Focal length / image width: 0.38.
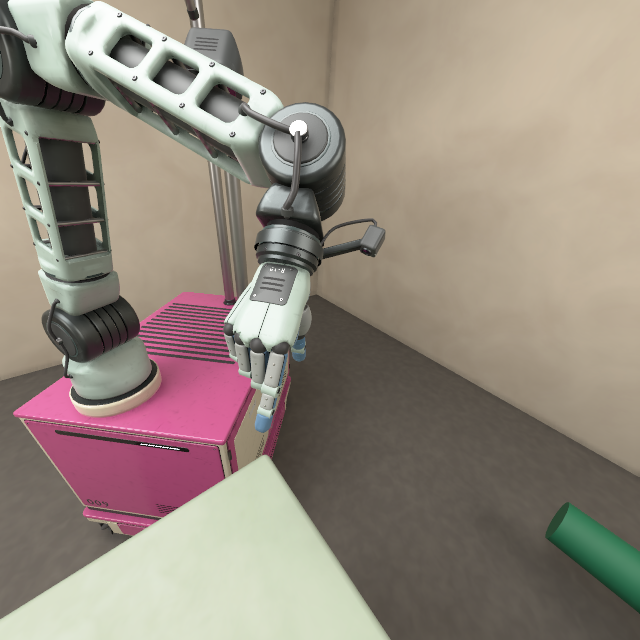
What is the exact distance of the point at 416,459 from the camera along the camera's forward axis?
124.9 cm

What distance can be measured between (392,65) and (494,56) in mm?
611

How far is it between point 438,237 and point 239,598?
181.3 cm

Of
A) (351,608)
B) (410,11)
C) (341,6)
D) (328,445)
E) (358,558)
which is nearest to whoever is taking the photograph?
(351,608)

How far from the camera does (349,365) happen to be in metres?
1.828

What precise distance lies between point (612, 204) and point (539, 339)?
0.660m

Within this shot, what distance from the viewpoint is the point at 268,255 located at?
9.09 inches

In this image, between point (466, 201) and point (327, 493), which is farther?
point (466, 201)

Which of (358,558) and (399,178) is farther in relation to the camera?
(399,178)

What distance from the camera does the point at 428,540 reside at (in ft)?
3.190

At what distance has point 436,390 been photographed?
1.665 metres

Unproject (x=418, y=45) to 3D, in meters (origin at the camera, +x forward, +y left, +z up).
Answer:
(1.465, -0.549, 1.529)

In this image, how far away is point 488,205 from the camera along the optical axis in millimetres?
1413

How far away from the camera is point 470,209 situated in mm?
1484

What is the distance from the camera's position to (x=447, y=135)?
147.4 centimetres

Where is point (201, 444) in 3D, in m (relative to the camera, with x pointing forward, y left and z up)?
(0.608, 0.274, -0.288)

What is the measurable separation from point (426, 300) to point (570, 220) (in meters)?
0.826

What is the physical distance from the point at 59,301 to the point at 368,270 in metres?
1.942

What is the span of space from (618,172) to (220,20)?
2092 mm

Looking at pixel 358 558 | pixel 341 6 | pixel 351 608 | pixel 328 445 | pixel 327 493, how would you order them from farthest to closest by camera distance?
pixel 341 6 → pixel 328 445 → pixel 327 493 → pixel 358 558 → pixel 351 608

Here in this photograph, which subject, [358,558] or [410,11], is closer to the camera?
[358,558]

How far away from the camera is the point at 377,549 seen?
3.082 ft

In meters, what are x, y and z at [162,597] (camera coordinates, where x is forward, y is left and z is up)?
(0.285, 0.170, -0.300)
